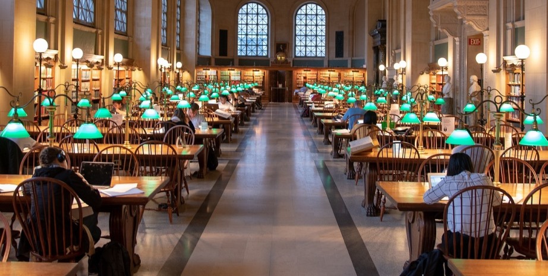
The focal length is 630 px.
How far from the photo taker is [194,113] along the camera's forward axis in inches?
428

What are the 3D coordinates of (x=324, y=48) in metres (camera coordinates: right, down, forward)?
(3.24, -5.69, 40.12)

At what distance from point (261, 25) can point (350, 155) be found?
112ft

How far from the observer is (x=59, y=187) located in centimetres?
419

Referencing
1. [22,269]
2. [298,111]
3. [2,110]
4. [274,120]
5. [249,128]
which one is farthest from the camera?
[298,111]

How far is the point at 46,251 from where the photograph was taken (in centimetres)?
415

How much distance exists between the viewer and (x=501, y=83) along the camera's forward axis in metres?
13.9

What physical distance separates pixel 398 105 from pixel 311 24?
27.3 metres

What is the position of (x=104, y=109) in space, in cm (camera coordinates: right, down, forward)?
(-180, -30, 669)

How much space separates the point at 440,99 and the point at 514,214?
9.12 metres

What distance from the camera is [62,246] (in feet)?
13.7

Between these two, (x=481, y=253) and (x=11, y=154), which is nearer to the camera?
(x=481, y=253)

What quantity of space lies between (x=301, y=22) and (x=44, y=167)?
3702 cm

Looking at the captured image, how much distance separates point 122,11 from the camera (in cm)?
2158

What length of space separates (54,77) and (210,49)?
24777mm

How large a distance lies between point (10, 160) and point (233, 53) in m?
33.6

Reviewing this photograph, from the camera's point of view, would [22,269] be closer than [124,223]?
Yes

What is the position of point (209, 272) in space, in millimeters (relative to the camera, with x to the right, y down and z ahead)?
(-518, 1076, 5062)

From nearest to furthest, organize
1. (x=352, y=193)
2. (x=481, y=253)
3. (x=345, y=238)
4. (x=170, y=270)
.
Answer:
(x=481, y=253), (x=170, y=270), (x=345, y=238), (x=352, y=193)

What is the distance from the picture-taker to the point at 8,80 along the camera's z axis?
37.6 ft

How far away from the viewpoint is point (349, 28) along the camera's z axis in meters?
39.4

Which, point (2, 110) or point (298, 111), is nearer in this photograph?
point (2, 110)

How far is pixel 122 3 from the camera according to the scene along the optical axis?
2162 centimetres
